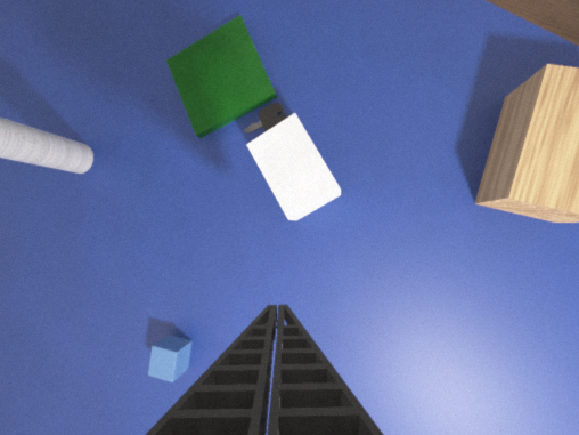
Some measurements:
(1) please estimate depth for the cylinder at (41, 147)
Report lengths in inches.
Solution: 9.6 inches
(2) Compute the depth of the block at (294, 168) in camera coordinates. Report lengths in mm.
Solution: 211 millimeters
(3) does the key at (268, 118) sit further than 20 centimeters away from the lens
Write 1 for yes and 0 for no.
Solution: 1
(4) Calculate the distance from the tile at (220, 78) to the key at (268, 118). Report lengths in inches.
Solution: 2.5 inches
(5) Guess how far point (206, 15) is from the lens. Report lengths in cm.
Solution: 27.3 centimeters
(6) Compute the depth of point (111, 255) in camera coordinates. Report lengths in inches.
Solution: 11.3 inches
